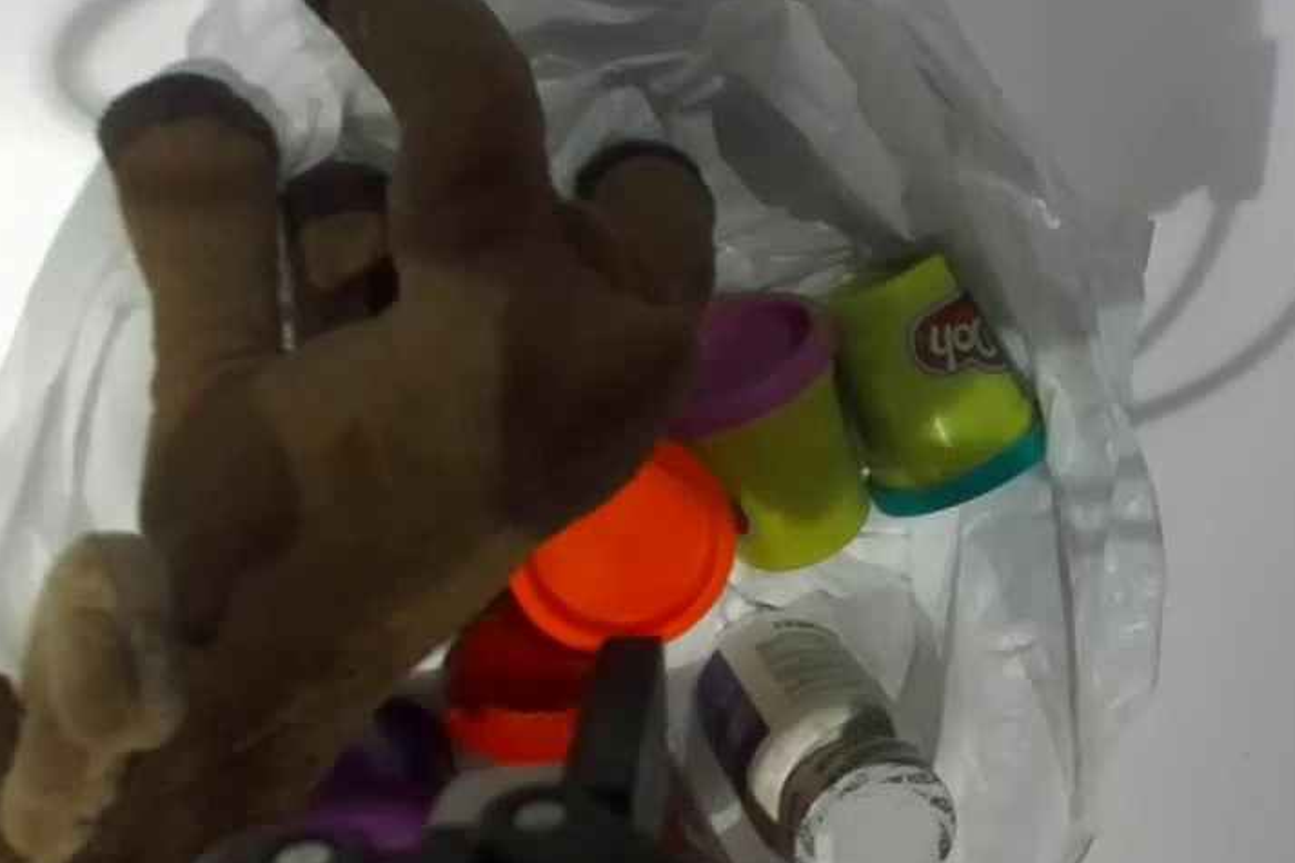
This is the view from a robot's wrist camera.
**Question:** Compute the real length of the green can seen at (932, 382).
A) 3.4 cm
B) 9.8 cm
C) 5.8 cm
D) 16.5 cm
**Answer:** C

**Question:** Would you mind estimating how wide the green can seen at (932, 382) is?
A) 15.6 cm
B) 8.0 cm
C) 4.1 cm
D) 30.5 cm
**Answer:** C

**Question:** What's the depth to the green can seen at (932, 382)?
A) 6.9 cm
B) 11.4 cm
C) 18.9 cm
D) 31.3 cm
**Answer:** D

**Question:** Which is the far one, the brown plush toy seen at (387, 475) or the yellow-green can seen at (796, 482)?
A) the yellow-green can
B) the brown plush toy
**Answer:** A

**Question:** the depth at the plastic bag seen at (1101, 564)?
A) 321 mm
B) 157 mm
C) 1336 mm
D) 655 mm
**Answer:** A

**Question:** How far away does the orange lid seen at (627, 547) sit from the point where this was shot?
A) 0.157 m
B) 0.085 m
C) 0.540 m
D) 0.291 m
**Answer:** D

